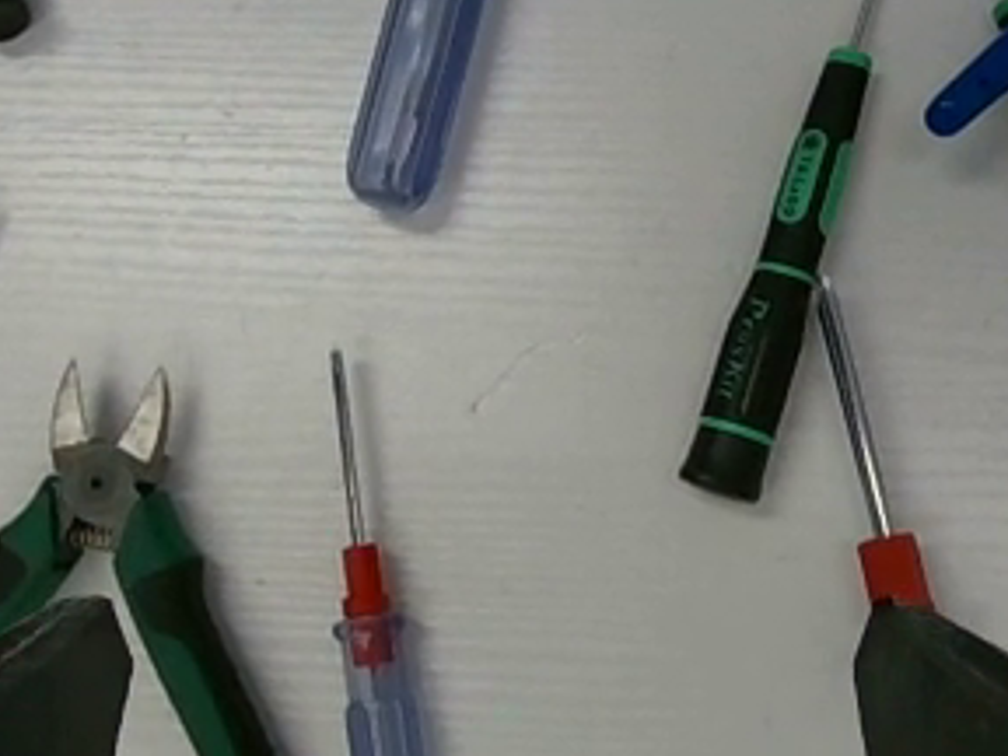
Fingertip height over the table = 15.1cm
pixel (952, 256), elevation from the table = 0.0cm
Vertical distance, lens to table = 29.9cm
